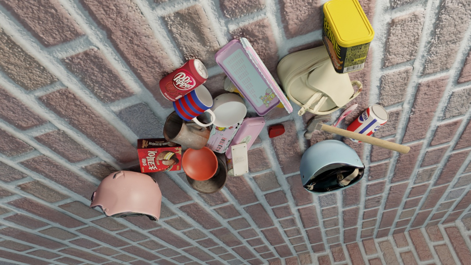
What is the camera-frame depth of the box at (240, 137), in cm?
106.6
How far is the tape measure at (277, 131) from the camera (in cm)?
110.7
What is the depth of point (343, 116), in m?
1.093
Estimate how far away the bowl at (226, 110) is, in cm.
93.3
